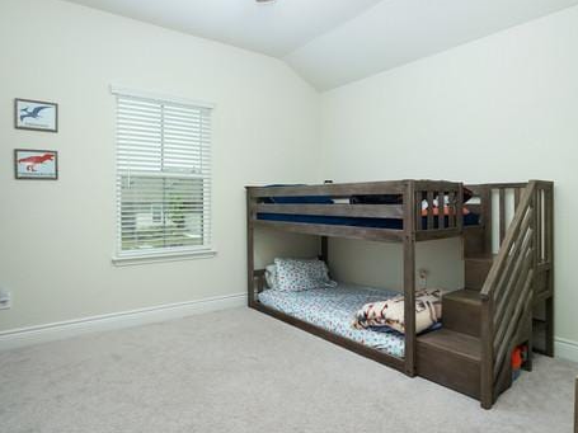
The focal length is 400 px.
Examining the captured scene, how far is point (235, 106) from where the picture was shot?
12.7 feet

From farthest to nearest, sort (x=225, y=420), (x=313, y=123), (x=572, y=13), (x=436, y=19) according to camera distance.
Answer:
(x=313, y=123)
(x=436, y=19)
(x=572, y=13)
(x=225, y=420)

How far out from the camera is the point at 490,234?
9.44ft

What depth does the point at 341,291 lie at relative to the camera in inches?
149

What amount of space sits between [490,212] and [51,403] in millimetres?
2961

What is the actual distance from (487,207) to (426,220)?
765 mm

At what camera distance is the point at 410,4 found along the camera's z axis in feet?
9.43

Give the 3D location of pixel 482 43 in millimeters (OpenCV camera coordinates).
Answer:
(1445, -1291, 2891)

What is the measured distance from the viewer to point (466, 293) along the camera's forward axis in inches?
101

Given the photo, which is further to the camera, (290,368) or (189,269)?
(189,269)

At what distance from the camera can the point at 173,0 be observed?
298 cm

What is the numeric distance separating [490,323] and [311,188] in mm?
1611

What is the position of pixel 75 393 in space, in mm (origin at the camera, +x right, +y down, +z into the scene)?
(-1155, 957, 2244)

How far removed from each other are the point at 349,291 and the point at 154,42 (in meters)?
2.81

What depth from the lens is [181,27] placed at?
3425 mm

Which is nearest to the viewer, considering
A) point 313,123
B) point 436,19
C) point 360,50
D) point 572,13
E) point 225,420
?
point 225,420

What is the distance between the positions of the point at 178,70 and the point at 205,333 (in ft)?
7.43

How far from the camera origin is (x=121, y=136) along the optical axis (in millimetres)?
3309

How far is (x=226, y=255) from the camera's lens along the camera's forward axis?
3877mm

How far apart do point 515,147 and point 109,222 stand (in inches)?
123

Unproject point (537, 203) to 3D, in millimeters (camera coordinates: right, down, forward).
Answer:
(1581, -81, 2467)

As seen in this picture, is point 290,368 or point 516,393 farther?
point 290,368

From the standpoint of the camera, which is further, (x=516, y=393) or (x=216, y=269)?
(x=216, y=269)
